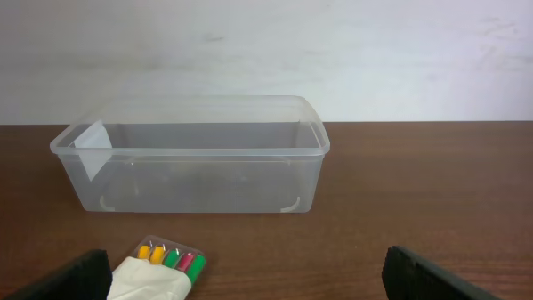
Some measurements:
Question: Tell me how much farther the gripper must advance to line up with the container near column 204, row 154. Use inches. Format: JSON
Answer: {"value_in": 8.5}

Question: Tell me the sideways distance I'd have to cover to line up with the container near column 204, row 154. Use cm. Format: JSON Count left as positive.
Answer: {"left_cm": 4.9}

